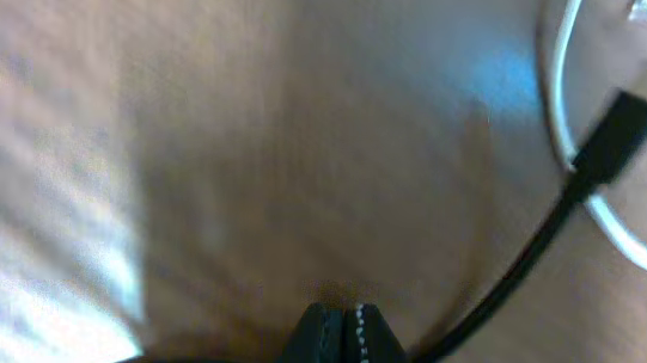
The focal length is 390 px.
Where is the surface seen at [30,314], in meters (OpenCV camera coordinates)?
(-0.065, 0.030, 0.088)

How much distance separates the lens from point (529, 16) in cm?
10.3

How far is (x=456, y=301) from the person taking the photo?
0.343 ft

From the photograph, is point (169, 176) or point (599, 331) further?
point (599, 331)

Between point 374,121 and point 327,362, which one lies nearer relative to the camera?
point 327,362

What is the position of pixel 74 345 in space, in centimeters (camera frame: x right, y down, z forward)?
(-5.6, 3.7, 9.0)

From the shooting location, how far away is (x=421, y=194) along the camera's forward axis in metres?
0.101

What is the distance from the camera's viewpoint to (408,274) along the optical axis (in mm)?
102

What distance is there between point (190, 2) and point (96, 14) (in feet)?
0.065

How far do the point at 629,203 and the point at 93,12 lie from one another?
0.495 feet

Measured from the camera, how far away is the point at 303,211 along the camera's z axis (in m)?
0.096

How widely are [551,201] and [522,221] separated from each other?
0.44 inches

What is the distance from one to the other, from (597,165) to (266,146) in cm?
8.6

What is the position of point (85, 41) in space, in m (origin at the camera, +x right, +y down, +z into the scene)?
(-0.051, -0.030, 0.087)

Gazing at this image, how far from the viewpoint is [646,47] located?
0.360ft

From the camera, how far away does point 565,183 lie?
10.8cm

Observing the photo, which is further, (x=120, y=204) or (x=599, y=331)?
(x=599, y=331)

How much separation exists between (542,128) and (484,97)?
20mm

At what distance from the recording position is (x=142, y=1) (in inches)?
3.46

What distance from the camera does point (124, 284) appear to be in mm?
91

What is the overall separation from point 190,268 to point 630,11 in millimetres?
140
